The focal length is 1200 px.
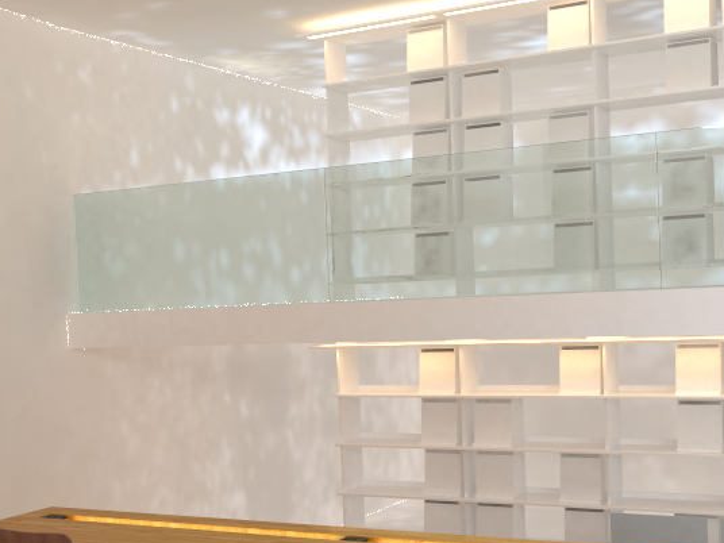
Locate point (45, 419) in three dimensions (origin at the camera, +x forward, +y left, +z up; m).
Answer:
(7.28, 1.97, -0.92)

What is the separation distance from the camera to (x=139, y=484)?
8.12 metres

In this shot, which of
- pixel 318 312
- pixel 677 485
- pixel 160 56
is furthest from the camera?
pixel 677 485

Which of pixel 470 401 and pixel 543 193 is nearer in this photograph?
pixel 543 193

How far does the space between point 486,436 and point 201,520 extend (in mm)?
3199

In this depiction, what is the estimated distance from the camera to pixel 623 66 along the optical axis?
10.3 metres

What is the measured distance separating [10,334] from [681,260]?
3816 mm

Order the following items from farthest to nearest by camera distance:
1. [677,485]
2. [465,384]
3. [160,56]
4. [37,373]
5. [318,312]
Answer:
[677,485]
[160,56]
[465,384]
[37,373]
[318,312]

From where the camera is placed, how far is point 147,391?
8269mm

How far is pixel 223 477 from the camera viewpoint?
9099 mm

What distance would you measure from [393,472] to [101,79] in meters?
5.52

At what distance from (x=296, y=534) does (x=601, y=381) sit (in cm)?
333

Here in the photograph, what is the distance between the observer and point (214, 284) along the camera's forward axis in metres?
7.17

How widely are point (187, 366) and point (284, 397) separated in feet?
4.83

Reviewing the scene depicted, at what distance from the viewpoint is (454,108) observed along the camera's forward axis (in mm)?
7747

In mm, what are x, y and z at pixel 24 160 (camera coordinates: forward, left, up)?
(7245, 2069, 689)

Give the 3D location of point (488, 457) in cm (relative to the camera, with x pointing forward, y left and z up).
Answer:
(766, -80, -118)

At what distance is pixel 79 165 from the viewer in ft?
25.3

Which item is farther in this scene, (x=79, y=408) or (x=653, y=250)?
(x=79, y=408)

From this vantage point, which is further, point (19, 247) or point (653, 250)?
point (19, 247)

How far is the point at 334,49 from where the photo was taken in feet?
26.9

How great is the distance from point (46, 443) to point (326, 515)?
3.86m

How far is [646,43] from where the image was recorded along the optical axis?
7.27 meters
